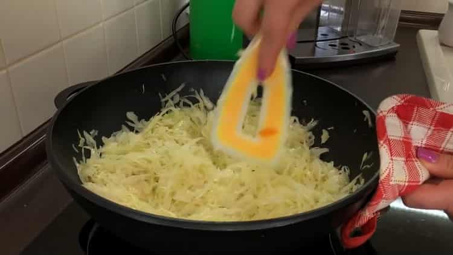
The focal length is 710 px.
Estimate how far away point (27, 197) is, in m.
0.639
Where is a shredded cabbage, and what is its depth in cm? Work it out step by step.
Position in the image: (202, 171)
Endpoints: (74, 159), (362, 183)
Apparent size = √((362 − 74)² + (183 − 159)²) = 289 px
Real size ≈ 26.3 cm
Depth = focal length × real size / apparent size = 710 × 26.3 / 289 = 64.6 cm
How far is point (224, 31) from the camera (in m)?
0.816
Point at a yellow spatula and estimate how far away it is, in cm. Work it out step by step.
Position in the image: (267, 113)
Endpoints: (246, 158), (260, 37)
Apparent size = √((260 − 246)² + (158 − 37)²) = 122 px
Real size ≈ 10.0 cm
Depth = focal length × real size / apparent size = 710 × 10.0 / 122 = 58.2 cm
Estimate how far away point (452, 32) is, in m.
0.913
